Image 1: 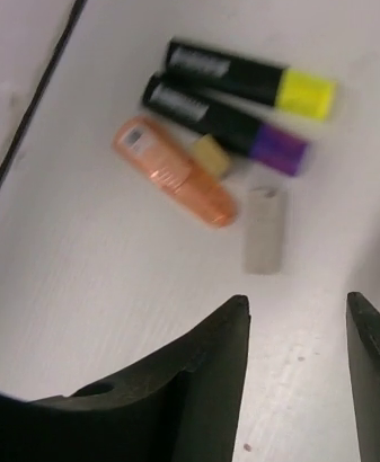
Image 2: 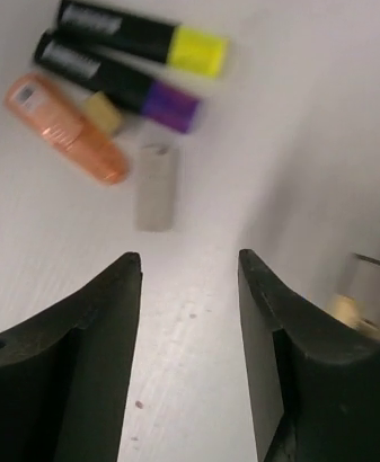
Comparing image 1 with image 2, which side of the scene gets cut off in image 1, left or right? right
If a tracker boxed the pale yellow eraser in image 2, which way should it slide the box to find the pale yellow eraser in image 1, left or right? right
